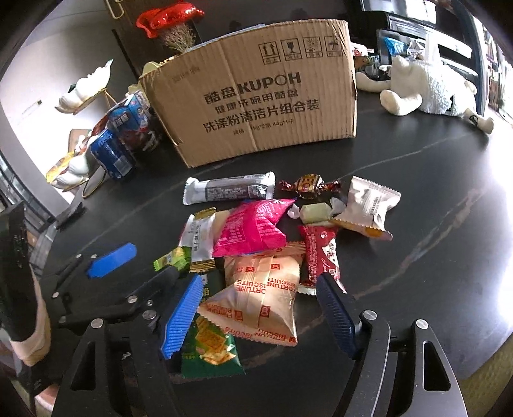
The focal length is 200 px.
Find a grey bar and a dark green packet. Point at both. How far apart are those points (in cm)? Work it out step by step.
Grey bar: at (231, 191), depth: about 20.1 cm
Dark green packet: at (208, 350), depth: about 11.8 cm
Difference across the image: about 12.4 cm
Depth difference = 20.1 - 11.8 = 8.3 cm
Straight-line distance = sqrt(difference across the image^2 + depth difference^2) = sqrt(12.4^2 + 8.3^2) = 14.9 cm
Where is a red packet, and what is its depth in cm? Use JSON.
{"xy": [322, 253], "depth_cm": 13.2}
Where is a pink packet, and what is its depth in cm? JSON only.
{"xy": [253, 231], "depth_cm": 14.2}
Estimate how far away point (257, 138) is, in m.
0.222
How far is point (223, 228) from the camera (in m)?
0.155
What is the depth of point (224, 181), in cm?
20.5
